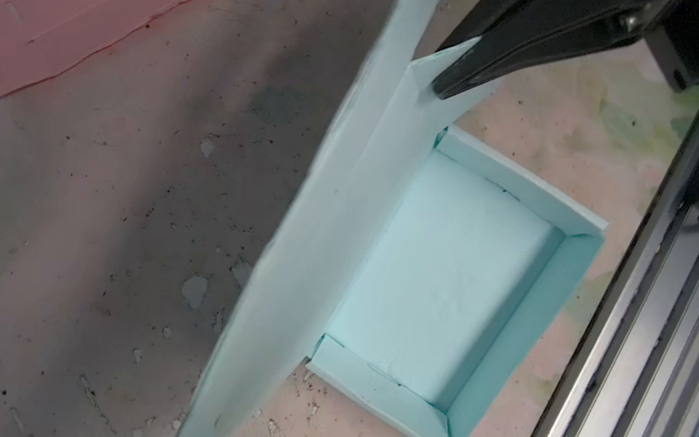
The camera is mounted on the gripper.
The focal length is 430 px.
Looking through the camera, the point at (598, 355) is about 32.2 centimeters away.
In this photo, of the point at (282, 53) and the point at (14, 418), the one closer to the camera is the point at (14, 418).
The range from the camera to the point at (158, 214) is 30.8 centimeters.
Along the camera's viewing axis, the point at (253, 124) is 33.4 centimeters out.
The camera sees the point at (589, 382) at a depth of 31.8 centimeters.
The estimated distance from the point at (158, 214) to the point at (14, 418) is 15.3 centimeters.
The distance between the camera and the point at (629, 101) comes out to 38.1 centimeters.
